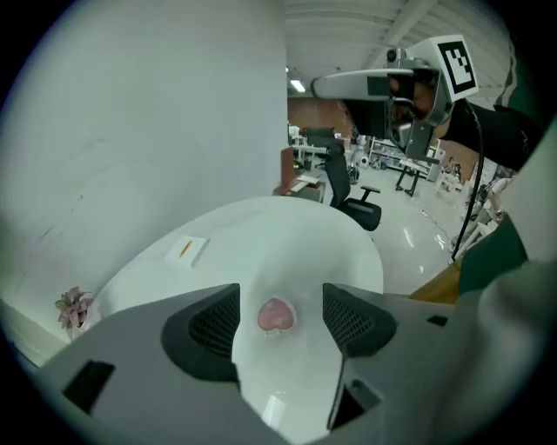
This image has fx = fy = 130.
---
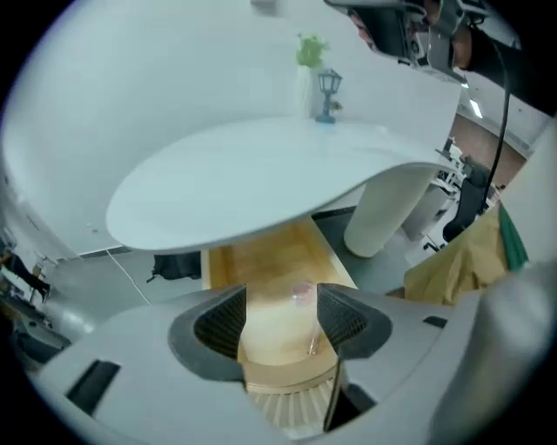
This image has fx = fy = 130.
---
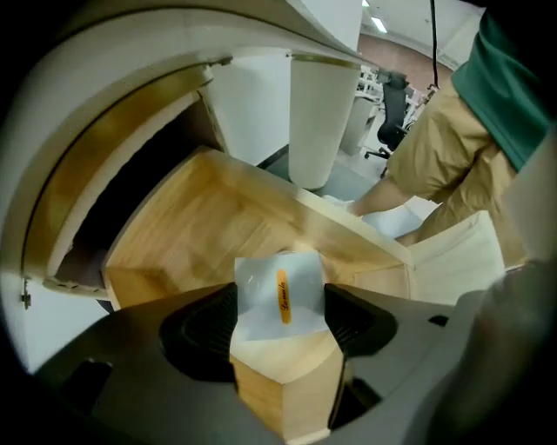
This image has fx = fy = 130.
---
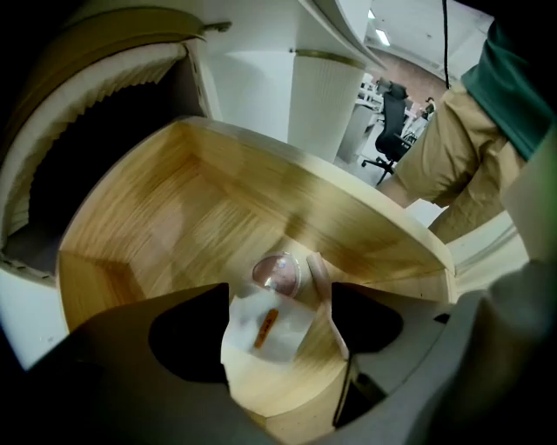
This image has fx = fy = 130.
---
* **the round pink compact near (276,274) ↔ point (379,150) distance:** 70.5 in.
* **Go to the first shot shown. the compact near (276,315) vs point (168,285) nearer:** The compact near (276,315).
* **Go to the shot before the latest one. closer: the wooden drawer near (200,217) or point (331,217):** Point (331,217).
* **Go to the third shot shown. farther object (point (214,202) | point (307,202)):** Point (214,202).
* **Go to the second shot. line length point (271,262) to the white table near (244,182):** 8.6 in.
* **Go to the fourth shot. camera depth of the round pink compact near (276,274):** 5.2 in.
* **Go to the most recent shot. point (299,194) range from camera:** 3.3 in.
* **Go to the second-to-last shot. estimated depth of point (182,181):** 5.7 in.
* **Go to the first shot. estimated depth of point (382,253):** 53.8 in.
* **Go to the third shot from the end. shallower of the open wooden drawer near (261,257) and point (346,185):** Point (346,185).
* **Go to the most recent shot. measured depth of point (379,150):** 47.0 in.
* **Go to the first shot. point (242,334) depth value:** 5.2 in.
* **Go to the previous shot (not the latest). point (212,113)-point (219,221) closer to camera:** Point (212,113).
